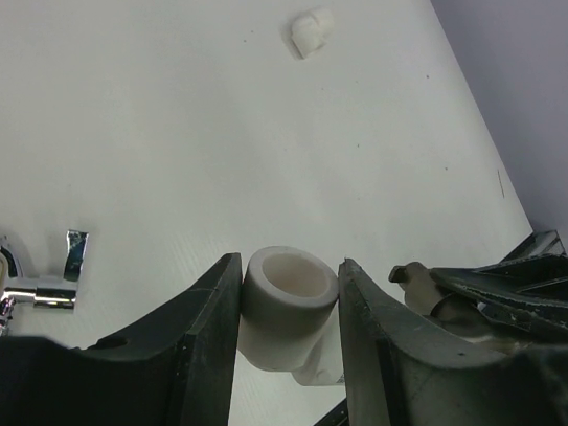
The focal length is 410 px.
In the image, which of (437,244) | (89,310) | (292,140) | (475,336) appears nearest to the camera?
(475,336)

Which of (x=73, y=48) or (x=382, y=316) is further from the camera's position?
(x=73, y=48)

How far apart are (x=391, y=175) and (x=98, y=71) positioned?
0.37 metres

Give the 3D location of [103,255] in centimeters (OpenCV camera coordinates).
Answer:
(-15.8, 3.8, 35.6)

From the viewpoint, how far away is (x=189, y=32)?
0.45 metres

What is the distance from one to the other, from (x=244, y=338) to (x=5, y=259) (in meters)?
0.26

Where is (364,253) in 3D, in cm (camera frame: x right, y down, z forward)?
(9.9, 5.0, 50.4)

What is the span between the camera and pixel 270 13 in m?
0.51

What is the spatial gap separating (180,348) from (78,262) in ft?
0.95

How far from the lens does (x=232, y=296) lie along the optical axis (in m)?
0.12

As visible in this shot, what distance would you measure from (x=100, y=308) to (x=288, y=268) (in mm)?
263

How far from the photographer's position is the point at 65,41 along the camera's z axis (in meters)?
0.38

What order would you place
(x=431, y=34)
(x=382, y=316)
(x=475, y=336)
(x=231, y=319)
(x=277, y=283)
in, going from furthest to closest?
(x=431, y=34) → (x=475, y=336) → (x=277, y=283) → (x=231, y=319) → (x=382, y=316)

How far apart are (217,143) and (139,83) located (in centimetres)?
9.6

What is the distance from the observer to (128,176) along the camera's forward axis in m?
0.38

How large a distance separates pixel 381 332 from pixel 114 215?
335 millimetres

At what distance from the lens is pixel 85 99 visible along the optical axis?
0.38 m

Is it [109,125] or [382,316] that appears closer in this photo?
[382,316]

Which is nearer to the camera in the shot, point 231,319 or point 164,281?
point 231,319

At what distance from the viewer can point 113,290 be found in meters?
0.35

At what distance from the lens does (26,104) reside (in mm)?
352

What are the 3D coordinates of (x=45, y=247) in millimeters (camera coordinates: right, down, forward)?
(-197, 29, 336)

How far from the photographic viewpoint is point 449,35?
2.435 feet
